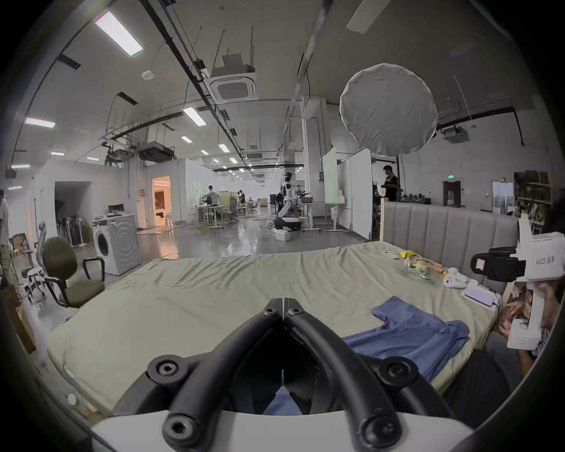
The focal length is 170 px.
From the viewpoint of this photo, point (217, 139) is 6.6 metres away.
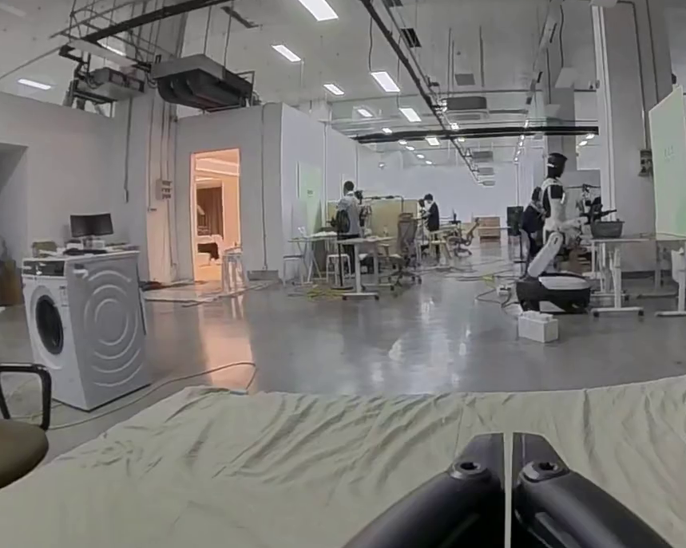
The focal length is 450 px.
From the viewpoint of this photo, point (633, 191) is 4.9 metres away.
